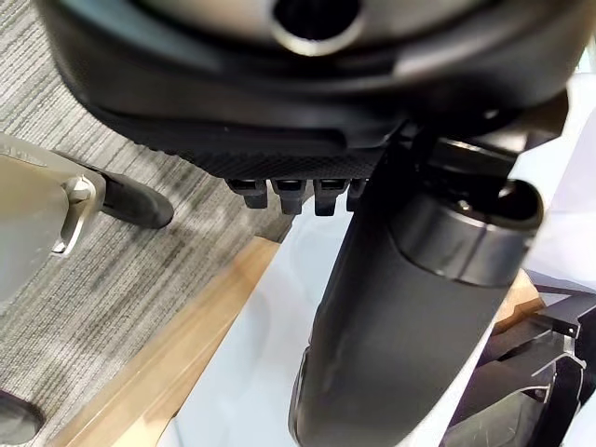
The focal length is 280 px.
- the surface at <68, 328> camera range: 0.487 m
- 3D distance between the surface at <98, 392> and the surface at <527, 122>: 0.699 m
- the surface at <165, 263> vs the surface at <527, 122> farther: the surface at <165, 263>
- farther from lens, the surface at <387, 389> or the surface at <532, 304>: the surface at <532, 304>
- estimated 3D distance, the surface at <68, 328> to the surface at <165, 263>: 0.184 m
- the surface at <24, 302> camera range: 0.462 m
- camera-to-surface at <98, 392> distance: 0.512 m
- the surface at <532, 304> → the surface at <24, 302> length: 0.726 m
